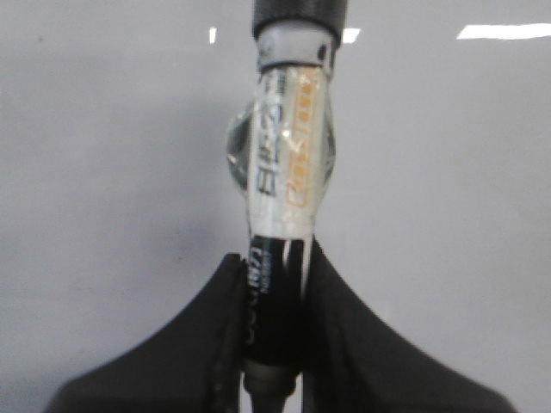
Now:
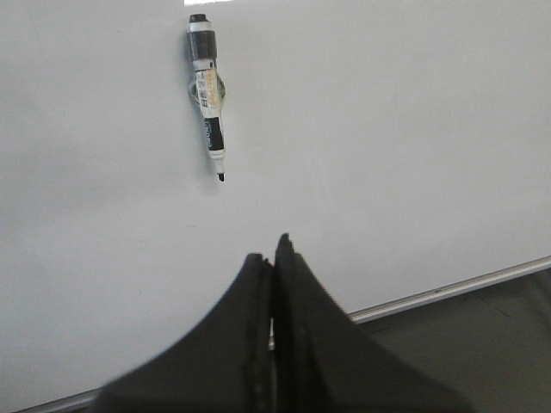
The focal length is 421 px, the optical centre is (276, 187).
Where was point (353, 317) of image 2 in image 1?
out of view
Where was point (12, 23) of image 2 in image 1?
out of view
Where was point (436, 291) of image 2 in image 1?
out of view
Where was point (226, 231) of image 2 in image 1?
out of view
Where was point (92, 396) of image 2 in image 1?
out of view
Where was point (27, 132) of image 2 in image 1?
out of view
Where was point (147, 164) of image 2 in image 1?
[81, 304]
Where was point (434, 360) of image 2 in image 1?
out of view
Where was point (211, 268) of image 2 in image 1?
out of view
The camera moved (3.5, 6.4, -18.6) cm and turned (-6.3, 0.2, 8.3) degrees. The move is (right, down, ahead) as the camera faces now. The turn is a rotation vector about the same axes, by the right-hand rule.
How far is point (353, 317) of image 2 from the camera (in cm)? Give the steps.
Match in image 1: out of view, so can't triangulate
Estimated depth: about 49.7 cm
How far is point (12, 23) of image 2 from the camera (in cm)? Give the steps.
Match in image 1: out of view, so can't triangulate
Estimated depth: about 31.8 cm
